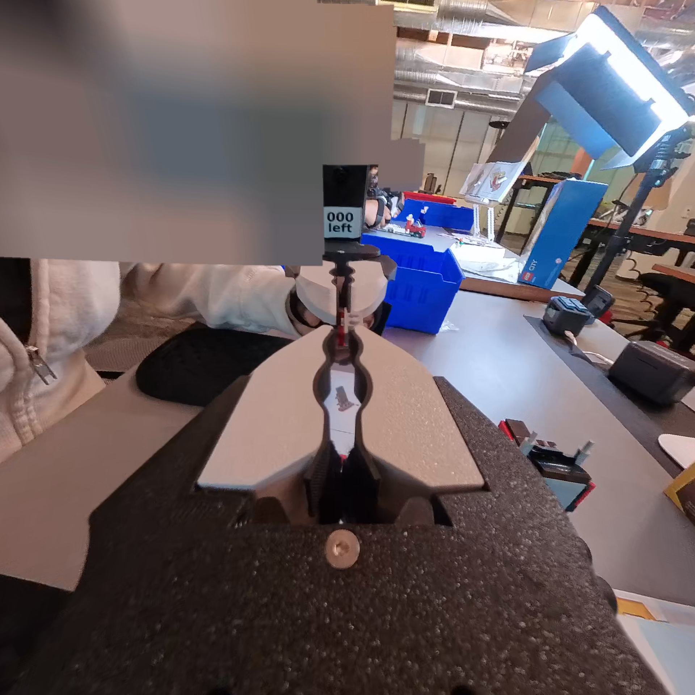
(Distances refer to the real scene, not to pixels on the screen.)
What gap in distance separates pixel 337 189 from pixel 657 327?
2.721 meters

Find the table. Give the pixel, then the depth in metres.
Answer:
(489, 361), 0.435 metres

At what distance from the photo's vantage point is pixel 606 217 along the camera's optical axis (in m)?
2.618

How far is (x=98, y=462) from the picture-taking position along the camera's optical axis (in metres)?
0.223

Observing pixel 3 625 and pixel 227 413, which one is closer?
pixel 227 413

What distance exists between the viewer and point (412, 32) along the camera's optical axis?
487.4 cm

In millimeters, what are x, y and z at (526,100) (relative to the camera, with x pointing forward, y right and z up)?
(1101, 677, 934)

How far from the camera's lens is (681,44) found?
3.259 m

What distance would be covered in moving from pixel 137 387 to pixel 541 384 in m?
0.486

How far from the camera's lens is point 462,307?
61.0cm

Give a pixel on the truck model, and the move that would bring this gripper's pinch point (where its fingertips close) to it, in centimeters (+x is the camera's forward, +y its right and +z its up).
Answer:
[545,460], offset (6.8, 14.6, -9.1)

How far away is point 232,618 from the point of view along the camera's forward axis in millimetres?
42

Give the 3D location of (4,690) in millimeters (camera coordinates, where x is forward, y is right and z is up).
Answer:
(116, -137, -137)

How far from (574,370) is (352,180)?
43.0 cm

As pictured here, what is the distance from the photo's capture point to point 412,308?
463mm

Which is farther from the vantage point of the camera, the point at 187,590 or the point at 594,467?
the point at 594,467

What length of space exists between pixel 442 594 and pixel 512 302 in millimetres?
759

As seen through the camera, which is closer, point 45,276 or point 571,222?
point 45,276

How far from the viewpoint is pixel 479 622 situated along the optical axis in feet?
0.139
